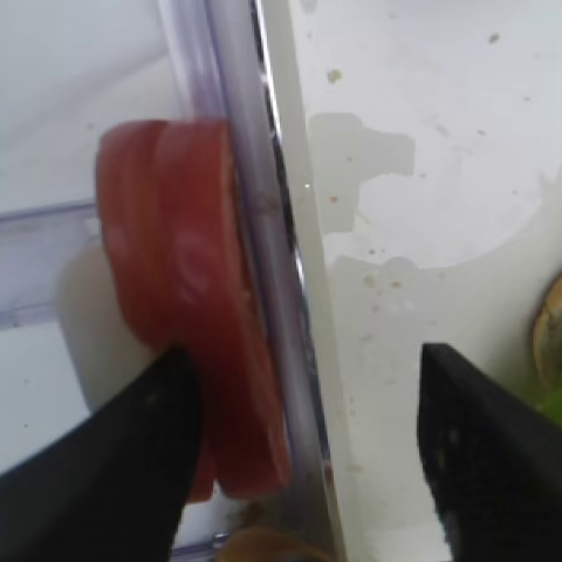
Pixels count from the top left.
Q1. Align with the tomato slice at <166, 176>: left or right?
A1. left

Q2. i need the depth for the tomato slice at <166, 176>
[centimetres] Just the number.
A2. 10.8

